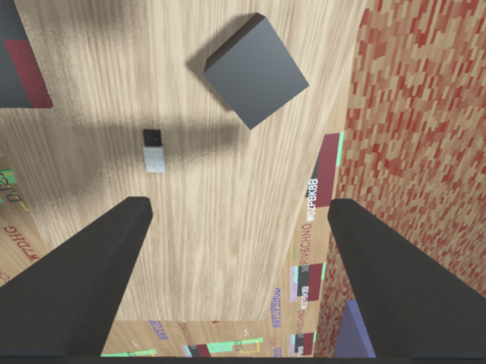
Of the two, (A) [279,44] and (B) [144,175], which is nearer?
(A) [279,44]

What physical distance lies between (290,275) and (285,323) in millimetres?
110

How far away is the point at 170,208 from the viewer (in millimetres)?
241

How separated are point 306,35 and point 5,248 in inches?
12.81

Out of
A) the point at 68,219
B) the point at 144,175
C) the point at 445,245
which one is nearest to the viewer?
the point at 144,175

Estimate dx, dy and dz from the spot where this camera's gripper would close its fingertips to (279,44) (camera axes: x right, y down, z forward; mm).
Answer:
(19, -78, 27)

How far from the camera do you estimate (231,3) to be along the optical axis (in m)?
0.156

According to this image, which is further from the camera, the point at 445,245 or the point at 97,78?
the point at 445,245

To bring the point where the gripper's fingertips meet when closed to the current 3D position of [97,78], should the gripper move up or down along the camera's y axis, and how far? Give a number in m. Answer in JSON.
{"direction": "up", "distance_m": 0.078}

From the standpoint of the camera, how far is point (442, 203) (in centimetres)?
148.9

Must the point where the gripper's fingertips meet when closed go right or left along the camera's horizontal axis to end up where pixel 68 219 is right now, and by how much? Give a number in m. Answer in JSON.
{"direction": "left", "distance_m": 0.157}

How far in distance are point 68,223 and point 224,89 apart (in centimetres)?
20.0

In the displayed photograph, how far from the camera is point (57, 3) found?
15.1cm

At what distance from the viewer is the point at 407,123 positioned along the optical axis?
47.06 inches

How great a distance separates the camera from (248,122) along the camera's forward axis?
155 mm

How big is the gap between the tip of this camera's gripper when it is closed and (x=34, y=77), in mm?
167

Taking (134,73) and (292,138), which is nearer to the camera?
(134,73)

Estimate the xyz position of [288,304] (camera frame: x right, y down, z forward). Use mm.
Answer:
(59, 158, 345)

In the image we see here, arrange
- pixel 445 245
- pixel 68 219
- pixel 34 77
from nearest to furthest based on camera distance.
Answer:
pixel 34 77 < pixel 68 219 < pixel 445 245

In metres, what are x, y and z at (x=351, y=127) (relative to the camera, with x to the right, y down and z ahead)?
(0.482, -0.245, 1.188)

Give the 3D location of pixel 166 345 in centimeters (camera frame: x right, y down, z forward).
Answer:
(-11.2, 23.8, 38.8)

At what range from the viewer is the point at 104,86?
17.8 centimetres

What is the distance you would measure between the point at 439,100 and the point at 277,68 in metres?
1.331

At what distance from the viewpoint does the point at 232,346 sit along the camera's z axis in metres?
0.403

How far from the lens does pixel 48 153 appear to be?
203 millimetres

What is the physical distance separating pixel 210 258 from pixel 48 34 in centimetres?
22.5

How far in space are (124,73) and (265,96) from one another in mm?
96
